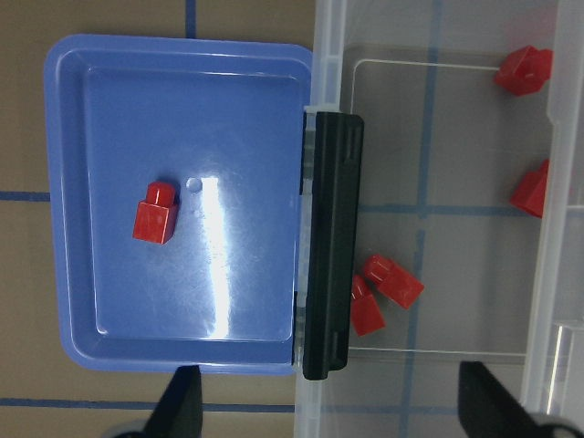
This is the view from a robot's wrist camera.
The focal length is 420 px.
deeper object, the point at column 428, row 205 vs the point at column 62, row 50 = The point at column 428, row 205.
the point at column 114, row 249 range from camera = 45.1 centimeters.
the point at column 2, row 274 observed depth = 45.3 centimeters.
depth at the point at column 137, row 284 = 45.9 centimeters.
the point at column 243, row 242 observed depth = 45.2 centimeters.
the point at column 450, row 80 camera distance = 42.7 centimeters.
